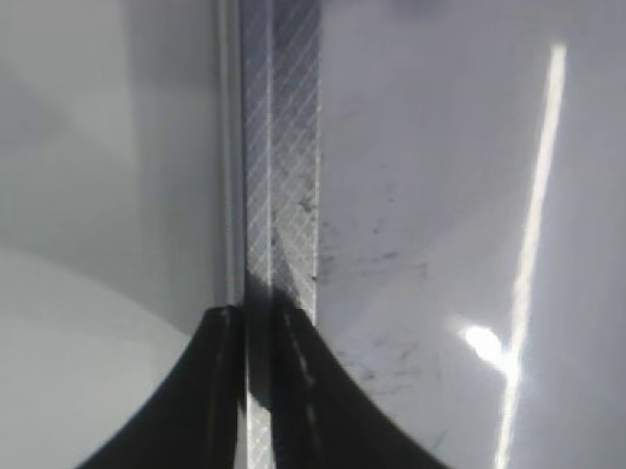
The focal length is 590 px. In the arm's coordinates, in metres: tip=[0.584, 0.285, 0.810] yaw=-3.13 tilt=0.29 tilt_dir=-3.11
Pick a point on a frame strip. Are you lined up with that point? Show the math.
Frame strip: pixel (281, 108)
Where the gripper would land: (247, 337)
Gap right in the picture ≈ 0.006 m
Gap up in the picture ≈ 0.050 m
Picture right, in the arm's axes = (cos(yaw), sin(yaw)) = (cos(-3.13), sin(-3.13)) = (-1.000, -0.012)
Picture up, in the arm's axes = (-sin(yaw), cos(yaw)) = (0.012, -1.000)
Move = gap right × picture right + gap up × picture up = 0.006 × (-1.000, -0.012) + 0.050 × (0.012, -1.000) = (-0.005, -0.050) m
Target = tip + move = (0.584, 0.285) + (-0.005, -0.050) = (0.579, 0.235) m
Length of the move = √((-0.005)² + (-0.050)²) = 0.050 m
Lined up (within 0.02 m)? 0.050 ≥ 0.02, so no
